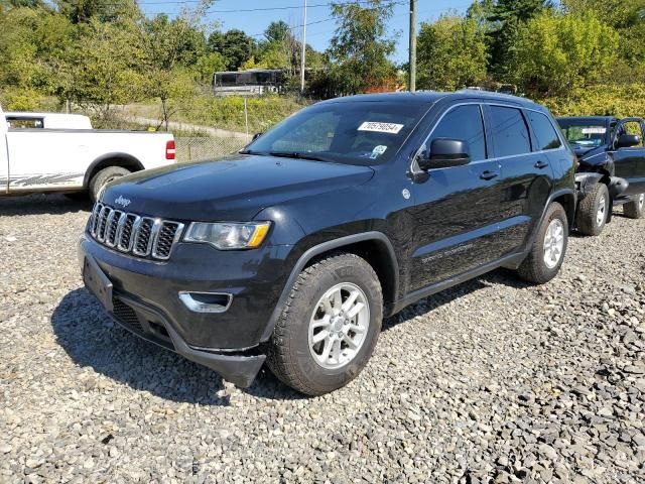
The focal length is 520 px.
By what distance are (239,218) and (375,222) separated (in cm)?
85

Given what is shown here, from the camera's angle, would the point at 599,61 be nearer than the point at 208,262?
No

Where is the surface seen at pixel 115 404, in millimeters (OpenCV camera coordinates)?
(-1161, 912, 2918)

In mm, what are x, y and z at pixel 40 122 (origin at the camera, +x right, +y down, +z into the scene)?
(-5013, -2125, 9266)

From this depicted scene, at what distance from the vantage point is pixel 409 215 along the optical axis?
10.6 ft

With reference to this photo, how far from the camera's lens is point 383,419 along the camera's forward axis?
2.82 m

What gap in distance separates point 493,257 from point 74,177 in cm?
639

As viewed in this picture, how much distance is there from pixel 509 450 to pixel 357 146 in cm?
206

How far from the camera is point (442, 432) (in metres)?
2.72

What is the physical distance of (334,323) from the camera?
2916mm

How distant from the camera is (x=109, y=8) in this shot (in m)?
34.6

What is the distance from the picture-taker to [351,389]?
10.2ft

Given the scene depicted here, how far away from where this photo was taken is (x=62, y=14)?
41.2 metres

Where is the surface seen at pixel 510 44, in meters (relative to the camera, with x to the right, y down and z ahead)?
(14.83, -15.55, 41.09)

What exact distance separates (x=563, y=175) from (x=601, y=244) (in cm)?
247

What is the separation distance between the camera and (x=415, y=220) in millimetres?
3283

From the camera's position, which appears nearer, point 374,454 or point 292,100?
point 374,454

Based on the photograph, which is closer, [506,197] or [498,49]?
[506,197]

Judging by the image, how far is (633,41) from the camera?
35.0 meters

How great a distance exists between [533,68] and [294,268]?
31639 millimetres

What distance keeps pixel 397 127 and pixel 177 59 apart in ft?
61.5

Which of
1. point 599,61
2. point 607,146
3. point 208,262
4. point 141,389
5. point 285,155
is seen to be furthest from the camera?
point 599,61

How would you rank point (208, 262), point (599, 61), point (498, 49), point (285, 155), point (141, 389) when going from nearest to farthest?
point (208, 262) → point (141, 389) → point (285, 155) → point (599, 61) → point (498, 49)
